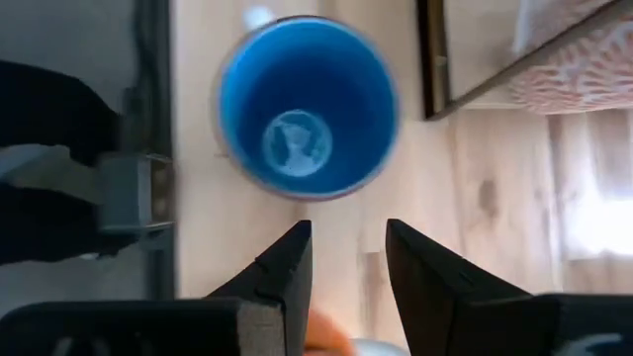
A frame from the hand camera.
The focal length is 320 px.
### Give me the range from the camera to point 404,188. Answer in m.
0.260 m

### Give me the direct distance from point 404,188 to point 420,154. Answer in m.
0.032 m

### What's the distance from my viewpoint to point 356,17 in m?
0.265 m

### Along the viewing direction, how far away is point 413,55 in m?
0.270 m

